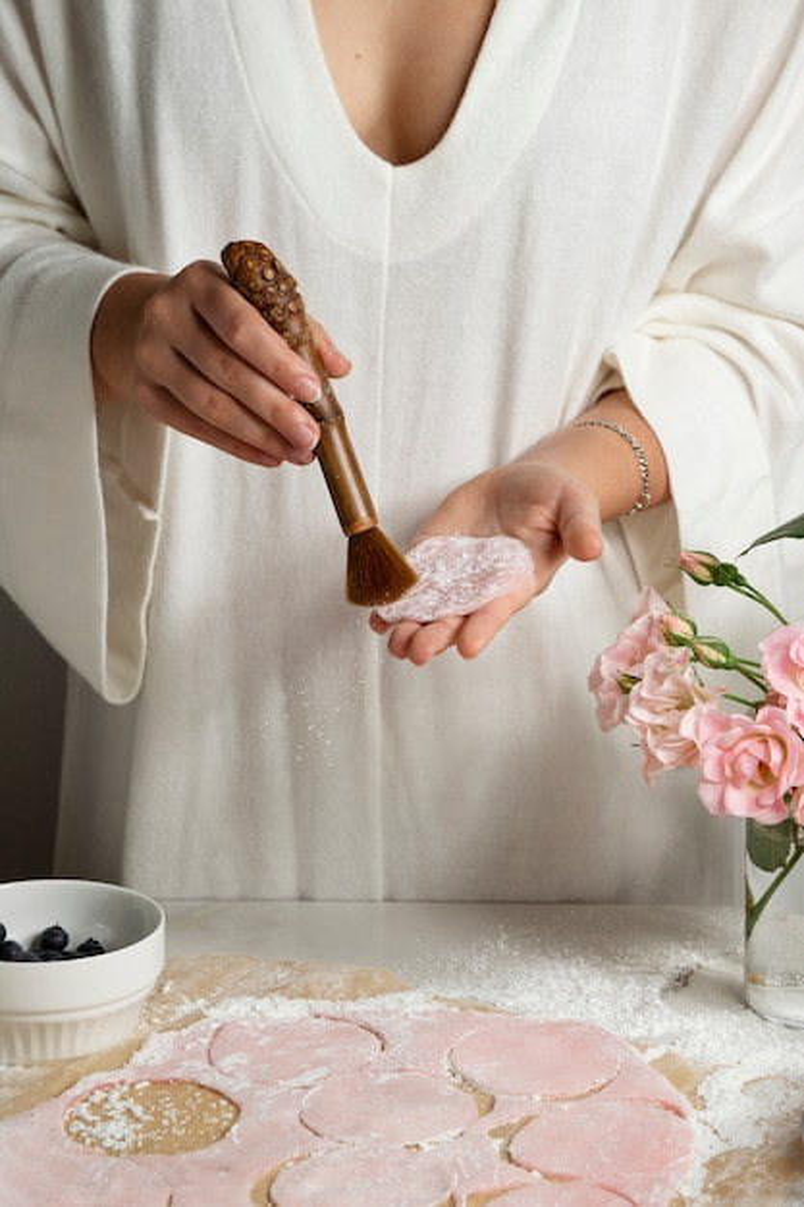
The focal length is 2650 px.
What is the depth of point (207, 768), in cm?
161.5
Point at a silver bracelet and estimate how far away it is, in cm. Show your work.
Location: (637, 454)
Edge pixels: (600, 419), (648, 504)
Apparent size = √((648 − 600)² + (504 − 419)²) = 98 px
Real size ≈ 5.7 cm
Distance = focal length × real size / apparent size = 2650 × 5.7 / 98 = 154.1 cm
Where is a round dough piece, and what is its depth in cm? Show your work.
Location: (604, 1144)
Edge pixels: (511, 1140), (691, 1146)
Apparent size = √((691 − 511)² + (1146 − 1140)²) = 180 px
Real size ≈ 8.3 cm
Distance = focal length × real size / apparent size = 2650 × 8.3 / 180 = 122.2 cm
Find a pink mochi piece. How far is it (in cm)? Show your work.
Location: (388, 1107)
Edge pixels: (301, 1109), (477, 1109)
Apparent size = 477 − 301 = 176 px
Real size ≈ 8.3 cm
Distance = focal length × real size / apparent size = 2650 × 8.3 / 176 = 125.0 cm
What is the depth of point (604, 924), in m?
1.507
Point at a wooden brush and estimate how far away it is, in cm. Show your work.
Location: (328, 413)
Edge pixels: (247, 240), (390, 602)
Apparent size = √((390 − 247)² + (602 − 240)²) = 389 px
Real size ≈ 20.0 cm
Distance = focal length × real size / apparent size = 2650 × 20.0 / 389 = 136.2 cm
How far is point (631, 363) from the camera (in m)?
1.591
